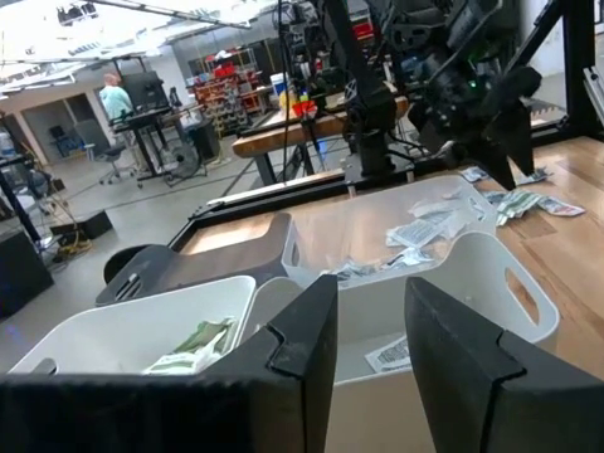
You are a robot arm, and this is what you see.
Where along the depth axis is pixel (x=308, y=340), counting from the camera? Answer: about 2.7 in
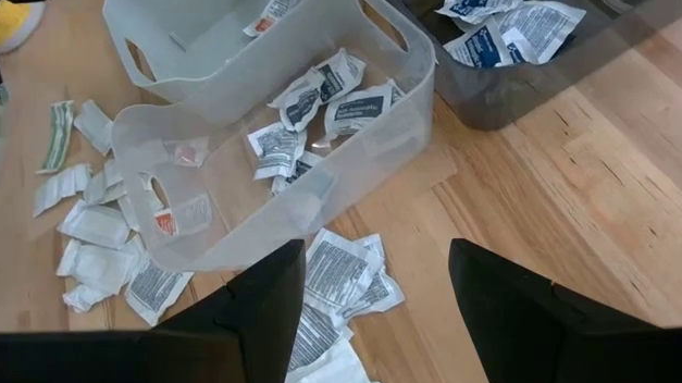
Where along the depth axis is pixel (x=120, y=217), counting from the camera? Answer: about 12.7 in
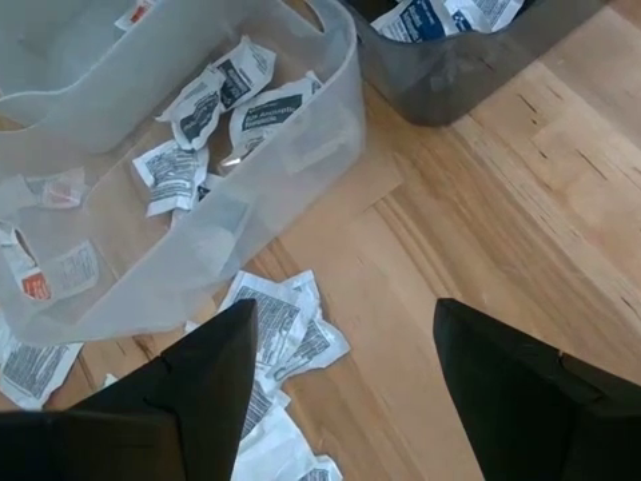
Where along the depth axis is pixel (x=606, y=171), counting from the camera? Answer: about 8.1 in
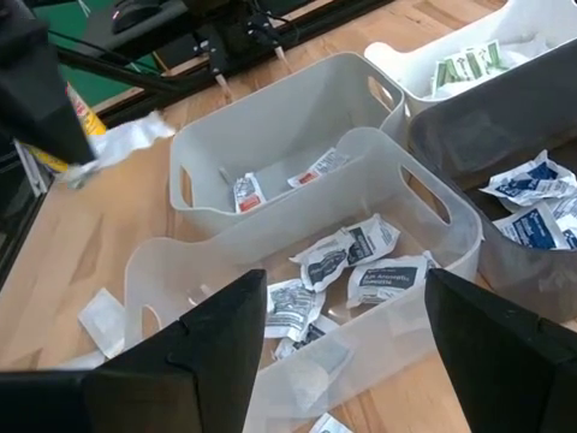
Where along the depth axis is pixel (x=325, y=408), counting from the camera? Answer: about 8.9 in
